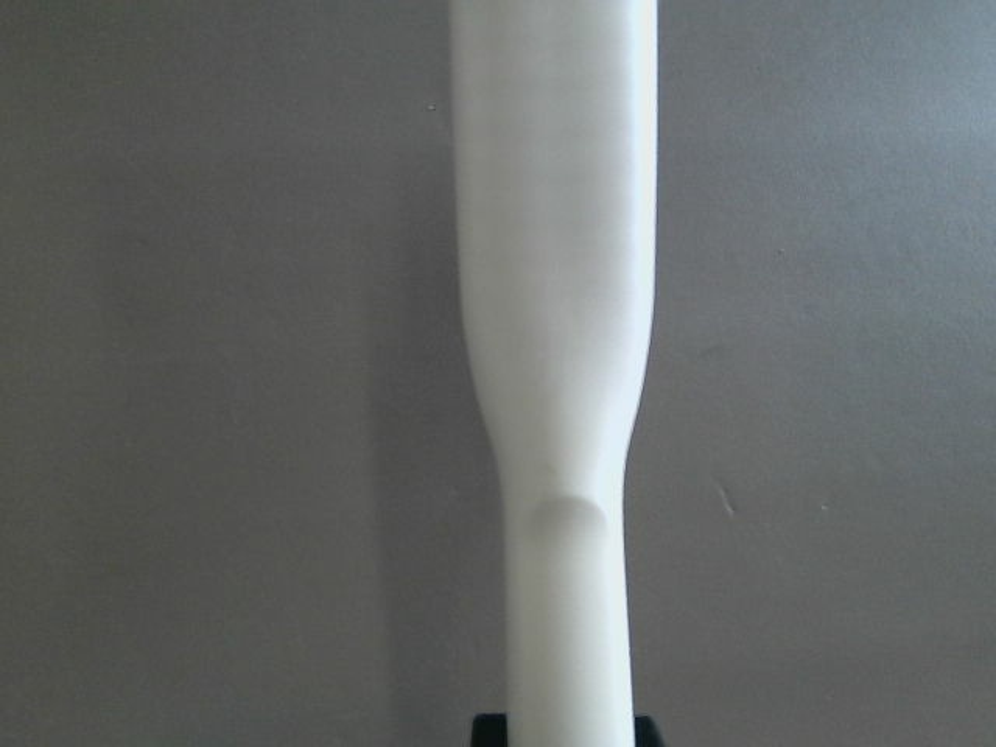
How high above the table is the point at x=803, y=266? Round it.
0 cm
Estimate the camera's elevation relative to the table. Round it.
30 cm
